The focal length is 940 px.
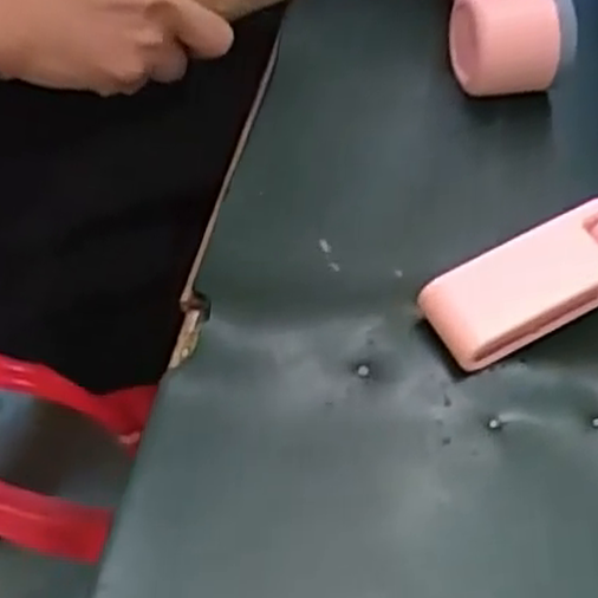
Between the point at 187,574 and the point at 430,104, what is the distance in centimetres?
28.9

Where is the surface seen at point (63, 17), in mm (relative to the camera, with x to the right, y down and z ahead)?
(-103, -124, 411)

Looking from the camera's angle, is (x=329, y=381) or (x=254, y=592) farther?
(x=329, y=381)

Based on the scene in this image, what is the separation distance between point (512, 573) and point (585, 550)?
0.103 feet

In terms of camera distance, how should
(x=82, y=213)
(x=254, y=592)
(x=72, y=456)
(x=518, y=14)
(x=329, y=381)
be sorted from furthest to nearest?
1. (x=72, y=456)
2. (x=82, y=213)
3. (x=518, y=14)
4. (x=329, y=381)
5. (x=254, y=592)

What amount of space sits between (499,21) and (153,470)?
27.9 cm

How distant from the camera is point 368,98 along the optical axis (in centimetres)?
51.5

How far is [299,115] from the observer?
0.52 metres

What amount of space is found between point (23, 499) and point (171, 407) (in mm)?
638

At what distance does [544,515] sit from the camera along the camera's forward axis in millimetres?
378

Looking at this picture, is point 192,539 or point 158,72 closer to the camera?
point 192,539

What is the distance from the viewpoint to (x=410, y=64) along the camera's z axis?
51.1 cm

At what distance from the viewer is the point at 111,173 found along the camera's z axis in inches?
23.94

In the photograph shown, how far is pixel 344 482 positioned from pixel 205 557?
0.200 ft

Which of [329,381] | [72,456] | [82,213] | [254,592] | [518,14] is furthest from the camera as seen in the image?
[72,456]

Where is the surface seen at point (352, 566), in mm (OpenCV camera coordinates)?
(21, 102, 363)

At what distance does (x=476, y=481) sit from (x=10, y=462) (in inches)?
36.78

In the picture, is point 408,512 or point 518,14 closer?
point 408,512

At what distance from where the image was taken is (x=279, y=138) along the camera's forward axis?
521mm

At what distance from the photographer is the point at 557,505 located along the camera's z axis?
0.38 metres

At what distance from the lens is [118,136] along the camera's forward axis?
0.58 m

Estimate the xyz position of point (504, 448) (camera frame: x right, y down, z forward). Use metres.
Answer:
(0.086, 0.062, 0.394)

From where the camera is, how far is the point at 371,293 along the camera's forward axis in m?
0.43
